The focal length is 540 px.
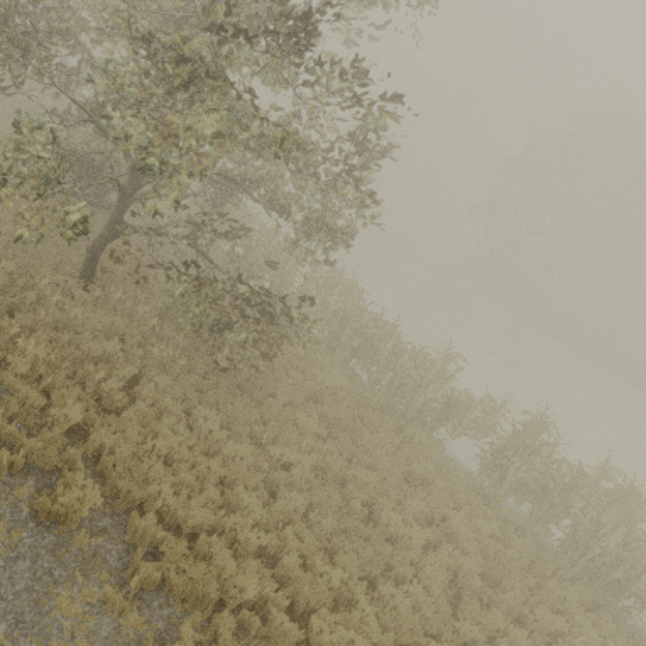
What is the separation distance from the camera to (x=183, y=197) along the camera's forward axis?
616 inches

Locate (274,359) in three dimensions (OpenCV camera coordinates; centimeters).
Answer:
(-134, 88, 1441)

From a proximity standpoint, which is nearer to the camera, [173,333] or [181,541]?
[181,541]

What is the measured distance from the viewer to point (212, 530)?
9.23 m

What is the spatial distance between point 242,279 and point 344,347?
606 cm

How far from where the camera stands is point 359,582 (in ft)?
31.1

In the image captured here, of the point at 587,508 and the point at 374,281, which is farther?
the point at 374,281

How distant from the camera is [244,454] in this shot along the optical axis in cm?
1036

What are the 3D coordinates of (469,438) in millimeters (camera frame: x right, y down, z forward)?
(4290, 3375, 18025)

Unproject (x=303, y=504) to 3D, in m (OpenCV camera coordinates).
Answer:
(-0.46, 3.38, 10.93)

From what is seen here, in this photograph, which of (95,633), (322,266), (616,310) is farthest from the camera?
(616,310)

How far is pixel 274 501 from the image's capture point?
10.6 m

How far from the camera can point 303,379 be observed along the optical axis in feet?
49.1

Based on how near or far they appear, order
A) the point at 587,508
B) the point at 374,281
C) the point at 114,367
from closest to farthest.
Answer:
the point at 114,367, the point at 587,508, the point at 374,281

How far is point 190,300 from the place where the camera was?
35.6 feet

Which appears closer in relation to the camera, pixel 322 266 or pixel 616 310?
pixel 322 266

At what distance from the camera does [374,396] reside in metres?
15.3

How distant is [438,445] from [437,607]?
5.20 m

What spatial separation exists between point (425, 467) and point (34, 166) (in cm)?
1067
